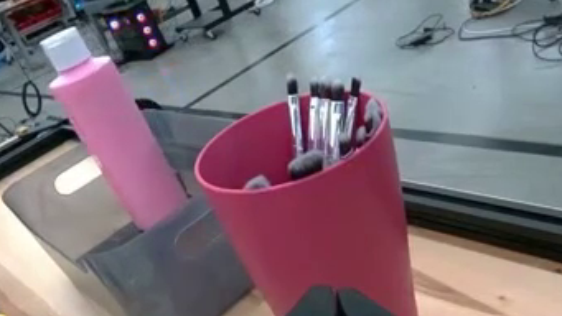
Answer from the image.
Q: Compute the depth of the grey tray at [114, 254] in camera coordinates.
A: 28.0 cm
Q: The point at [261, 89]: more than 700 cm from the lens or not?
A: No
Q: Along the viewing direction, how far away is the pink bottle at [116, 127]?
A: 40.4 cm
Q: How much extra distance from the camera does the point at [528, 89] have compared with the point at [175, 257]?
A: 194.6 cm
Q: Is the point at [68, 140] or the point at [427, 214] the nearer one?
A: The point at [427, 214]
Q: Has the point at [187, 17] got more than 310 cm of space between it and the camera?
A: Yes
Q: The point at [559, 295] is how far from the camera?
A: 26.1 cm
